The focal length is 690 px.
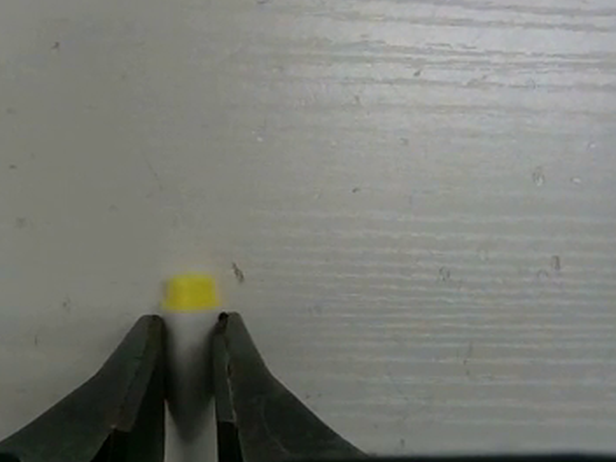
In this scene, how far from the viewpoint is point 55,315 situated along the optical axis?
0.497 feet

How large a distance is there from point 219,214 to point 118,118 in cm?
3.1

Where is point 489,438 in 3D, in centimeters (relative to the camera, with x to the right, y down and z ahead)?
(3.9, 4.5, 15.6)

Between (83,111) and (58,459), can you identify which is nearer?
(58,459)

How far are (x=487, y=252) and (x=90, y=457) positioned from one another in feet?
0.345

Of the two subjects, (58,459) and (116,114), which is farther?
(116,114)

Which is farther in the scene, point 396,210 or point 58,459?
point 396,210

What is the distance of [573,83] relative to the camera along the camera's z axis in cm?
15.6

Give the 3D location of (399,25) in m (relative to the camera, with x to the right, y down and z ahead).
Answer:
(0.019, -0.045, 0.154)

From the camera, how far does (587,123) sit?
0.156 m

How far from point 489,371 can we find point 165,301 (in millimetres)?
72

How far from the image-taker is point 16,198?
15.1 centimetres

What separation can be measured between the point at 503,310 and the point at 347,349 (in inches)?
1.36

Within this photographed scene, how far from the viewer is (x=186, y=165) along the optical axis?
0.152 meters

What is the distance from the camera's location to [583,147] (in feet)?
0.512

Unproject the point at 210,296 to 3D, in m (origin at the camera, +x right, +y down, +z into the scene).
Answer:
(-0.022, 0.015, 0.152)

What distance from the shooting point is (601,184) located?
0.156 meters

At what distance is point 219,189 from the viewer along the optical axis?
153mm

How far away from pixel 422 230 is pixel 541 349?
0.036 m

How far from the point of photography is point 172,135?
152 mm

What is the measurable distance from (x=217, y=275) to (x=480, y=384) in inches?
2.44
